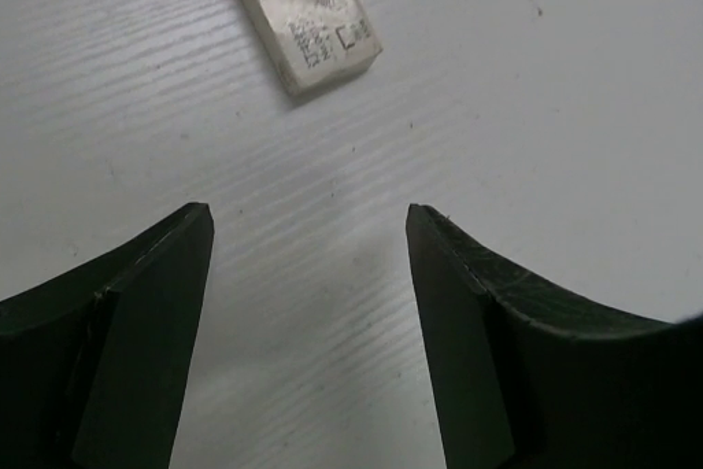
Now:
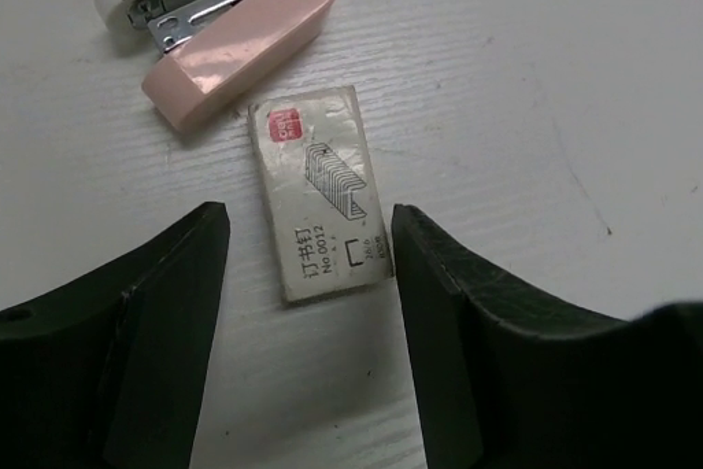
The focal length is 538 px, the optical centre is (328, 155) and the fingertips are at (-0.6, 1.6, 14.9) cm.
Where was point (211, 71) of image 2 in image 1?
out of view
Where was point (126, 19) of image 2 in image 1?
out of view
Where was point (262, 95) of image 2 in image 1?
out of view
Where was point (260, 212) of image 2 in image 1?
[244, 20]
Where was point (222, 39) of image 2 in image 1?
out of view
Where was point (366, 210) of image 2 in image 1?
out of view
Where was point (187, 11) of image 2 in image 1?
out of view
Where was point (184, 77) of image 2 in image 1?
out of view
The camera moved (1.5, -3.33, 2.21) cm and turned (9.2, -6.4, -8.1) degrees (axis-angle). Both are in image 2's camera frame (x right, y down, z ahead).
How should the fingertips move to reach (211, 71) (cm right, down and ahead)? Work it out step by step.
Match in image 1: out of view, so can't triangulate
Depth by eye: about 13.6 cm
Right of the camera = (x - centre x) * depth / focal length = (211 - 328) * 13.6 / 538 = -3.0 cm
Down from the camera = (y - centre y) * depth / focal length = (71 - 155) * 13.6 / 538 = -2.1 cm
From the fingertips = (right, down, depth) - fingertips = (-3.0, -2.1, 13.6) - (-0.6, 1.6, 14.9) = (-2.4, -3.7, -1.3) cm
Between the fingers? no
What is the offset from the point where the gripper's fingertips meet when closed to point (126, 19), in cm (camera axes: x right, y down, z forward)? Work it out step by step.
Match in image 1: out of view, so can't triangulate
Depth by eye: about 14.5 cm
Right of the camera = (x - centre x) * depth / focal length = (126 - 328) * 14.5 / 538 = -5.4 cm
Down from the camera = (y - centre y) * depth / focal length = (19 - 155) * 14.5 / 538 = -3.7 cm
From the fingertips = (right, down, depth) - fingertips = (-5.4, -3.7, 14.5) - (-0.6, 1.6, 14.9) = (-4.8, -5.3, -0.4) cm
Between the fingers? no
